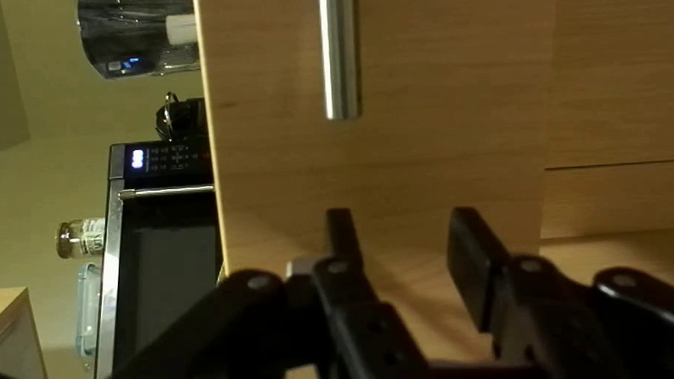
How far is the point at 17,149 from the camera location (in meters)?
4.664

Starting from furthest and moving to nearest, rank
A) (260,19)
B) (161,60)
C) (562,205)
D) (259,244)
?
1. (161,60)
2. (562,205)
3. (259,244)
4. (260,19)

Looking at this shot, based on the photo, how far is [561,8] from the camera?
22.38 inches

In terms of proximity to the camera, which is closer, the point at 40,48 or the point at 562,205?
the point at 562,205

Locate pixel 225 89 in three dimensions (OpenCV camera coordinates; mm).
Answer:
(-37, -33, 178)

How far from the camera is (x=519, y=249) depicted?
20.0 centimetres

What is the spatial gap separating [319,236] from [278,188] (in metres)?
0.023

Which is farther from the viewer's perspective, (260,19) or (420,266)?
(420,266)

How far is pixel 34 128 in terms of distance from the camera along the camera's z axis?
15.966 ft

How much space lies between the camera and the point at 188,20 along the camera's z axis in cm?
93.6

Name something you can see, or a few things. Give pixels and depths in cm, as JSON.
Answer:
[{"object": "metal bar handle", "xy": [339, 32], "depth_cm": 14.4}]

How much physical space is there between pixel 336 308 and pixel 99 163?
4709mm

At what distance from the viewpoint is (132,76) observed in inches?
38.56

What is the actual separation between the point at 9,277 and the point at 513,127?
305.1 centimetres

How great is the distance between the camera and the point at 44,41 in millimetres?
4659

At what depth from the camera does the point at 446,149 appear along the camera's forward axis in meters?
0.187

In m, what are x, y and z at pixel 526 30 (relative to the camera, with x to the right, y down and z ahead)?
(0.060, -0.051, 0.176)
